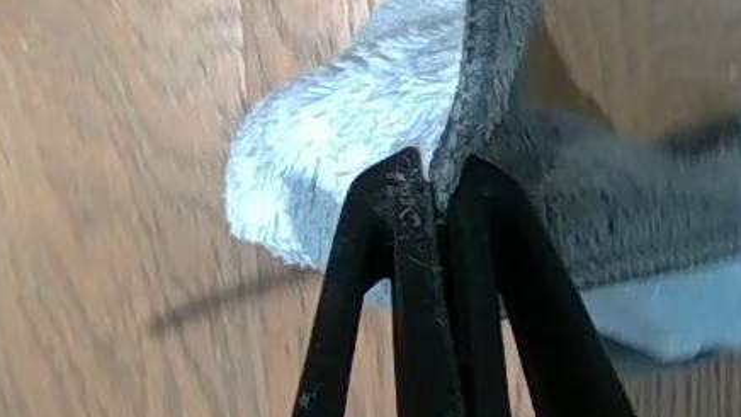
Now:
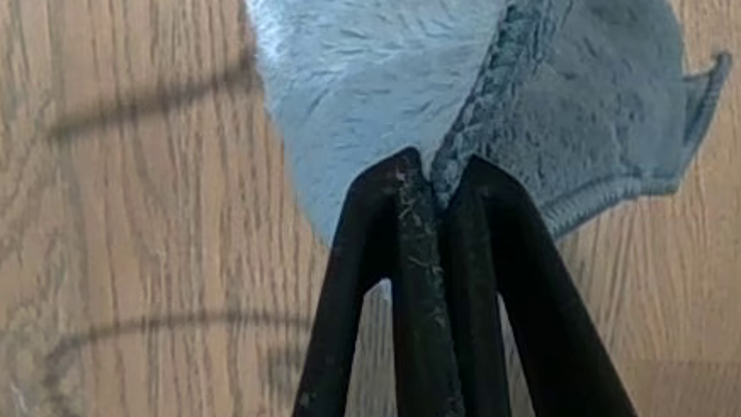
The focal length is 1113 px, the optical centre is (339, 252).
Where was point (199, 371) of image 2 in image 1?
out of view
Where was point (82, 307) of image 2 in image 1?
out of view
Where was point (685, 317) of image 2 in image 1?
out of view
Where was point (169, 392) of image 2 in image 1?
out of view
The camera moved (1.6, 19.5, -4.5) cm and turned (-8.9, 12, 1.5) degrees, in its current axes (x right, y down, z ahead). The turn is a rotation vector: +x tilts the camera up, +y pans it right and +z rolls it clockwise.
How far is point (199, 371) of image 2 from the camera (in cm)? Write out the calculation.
Same point in image 1: out of view, so can't triangulate
Depth by eye ≈ 53.5 cm
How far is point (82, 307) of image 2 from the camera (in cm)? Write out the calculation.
Same point in image 1: out of view, so can't triangulate
Depth by eye ≈ 52.2 cm
